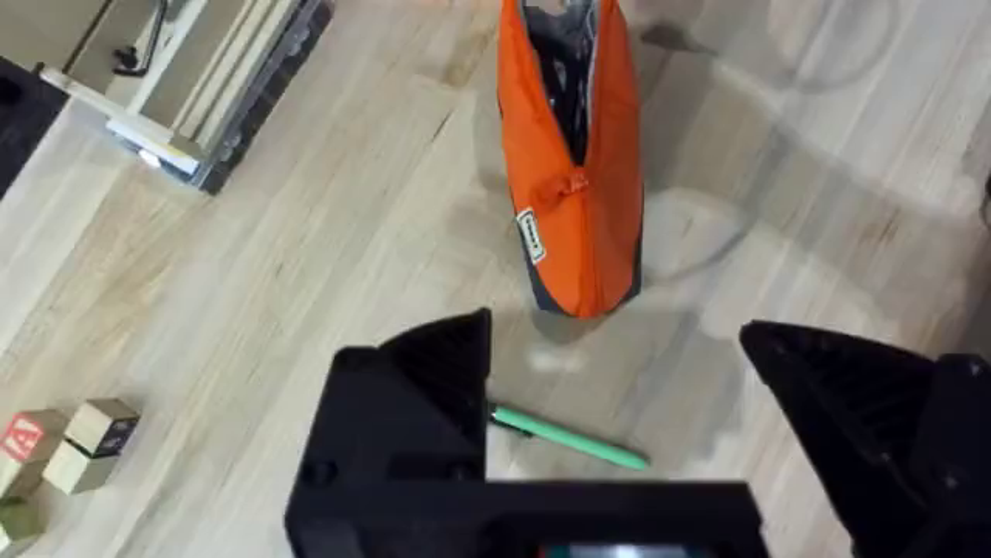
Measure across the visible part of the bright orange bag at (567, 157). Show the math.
Physical size ≈ 8.9 cm
Opposite edges: (506, 160), (638, 154)
Size in pixels = √((638 - 506)² + (160 - 154)²) = 132 px
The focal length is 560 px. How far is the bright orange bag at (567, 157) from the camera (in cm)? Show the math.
Depth = focal length × physical size / size in pixels = 560 × 8.9 / 132 = 37.8 cm
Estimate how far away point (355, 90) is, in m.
0.479
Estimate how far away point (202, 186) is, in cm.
46.7
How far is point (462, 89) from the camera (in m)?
0.469
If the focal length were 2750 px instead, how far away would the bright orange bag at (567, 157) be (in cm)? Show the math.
Depth = focal length × physical size / size in pixels = 2750 × 8.9 / 132 = 185.4 cm
